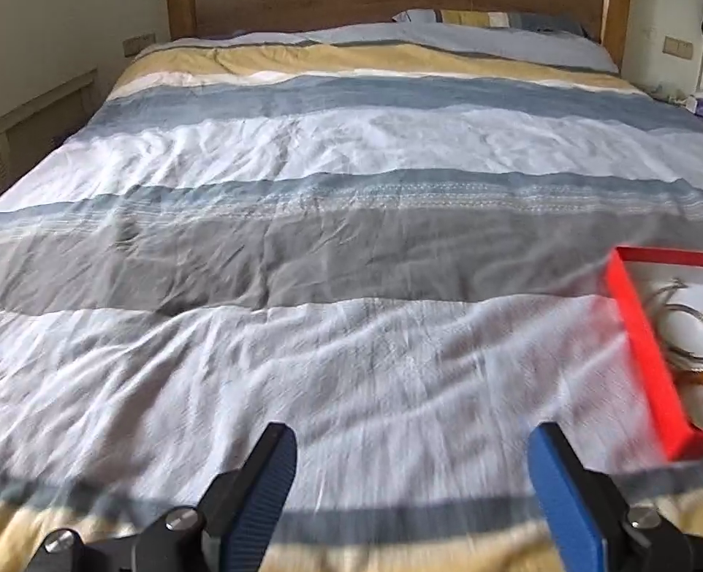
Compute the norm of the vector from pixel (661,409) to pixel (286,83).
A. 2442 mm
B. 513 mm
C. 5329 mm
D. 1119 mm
D.
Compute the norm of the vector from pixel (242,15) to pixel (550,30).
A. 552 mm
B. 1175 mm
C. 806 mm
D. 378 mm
B.
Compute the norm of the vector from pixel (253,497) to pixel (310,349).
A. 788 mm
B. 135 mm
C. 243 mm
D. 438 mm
C.
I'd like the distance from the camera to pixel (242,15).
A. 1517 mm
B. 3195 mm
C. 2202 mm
A.
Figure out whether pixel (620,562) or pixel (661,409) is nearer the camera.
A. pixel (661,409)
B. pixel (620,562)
B.
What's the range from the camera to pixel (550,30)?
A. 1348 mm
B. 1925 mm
A.
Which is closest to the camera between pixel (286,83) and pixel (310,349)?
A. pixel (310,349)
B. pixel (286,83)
A.
